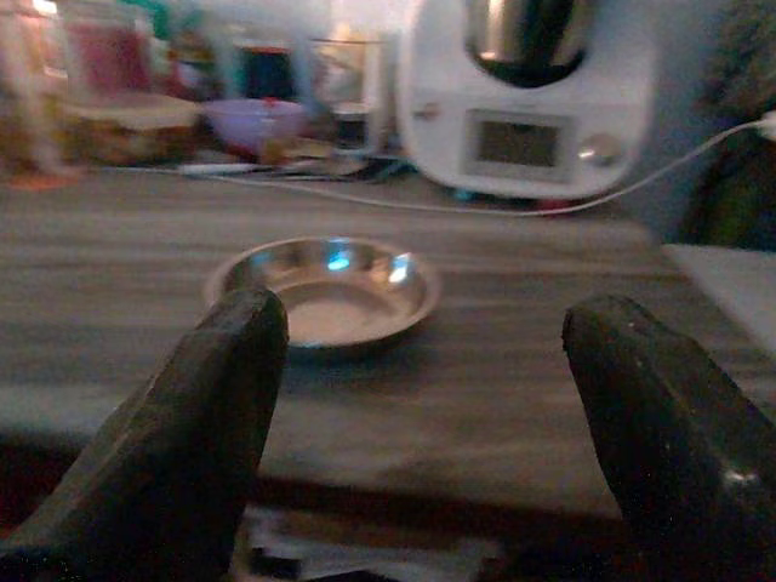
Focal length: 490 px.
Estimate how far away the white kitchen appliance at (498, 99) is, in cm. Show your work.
True size ≈ 28.6 cm
Edges: (398, 99), (655, 99)
Size in the image = 655 − 398 = 257 px
Distance = focal length × true size / size in the image = 490 × 28.6 / 257 = 54.5 cm
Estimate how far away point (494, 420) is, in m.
0.252
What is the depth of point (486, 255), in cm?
43.3
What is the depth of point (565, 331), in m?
0.106
